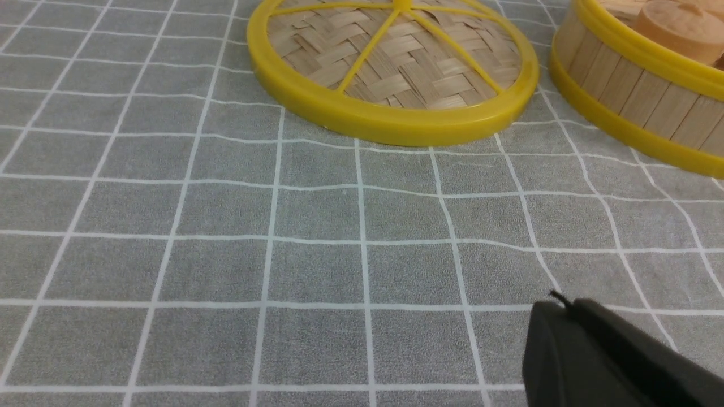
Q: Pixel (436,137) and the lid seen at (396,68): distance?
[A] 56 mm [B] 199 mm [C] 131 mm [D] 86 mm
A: A
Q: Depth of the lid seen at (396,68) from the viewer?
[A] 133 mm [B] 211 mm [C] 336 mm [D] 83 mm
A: C
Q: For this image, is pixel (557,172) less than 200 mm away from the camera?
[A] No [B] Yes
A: A
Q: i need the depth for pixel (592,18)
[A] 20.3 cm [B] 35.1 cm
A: B
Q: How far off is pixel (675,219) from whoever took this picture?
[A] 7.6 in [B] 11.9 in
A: B
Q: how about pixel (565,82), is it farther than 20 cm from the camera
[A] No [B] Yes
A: B
